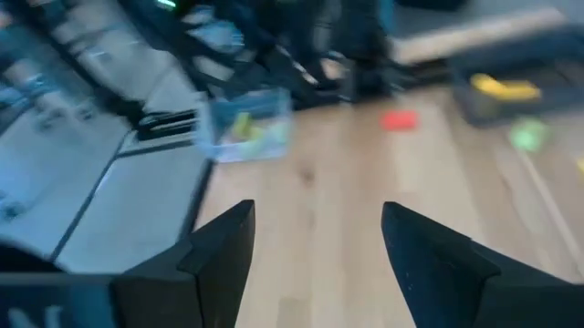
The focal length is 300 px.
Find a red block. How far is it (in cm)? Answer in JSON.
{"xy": [400, 118], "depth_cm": 55.8}
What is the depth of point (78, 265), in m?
1.77
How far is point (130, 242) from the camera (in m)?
1.74
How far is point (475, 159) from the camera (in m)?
0.47
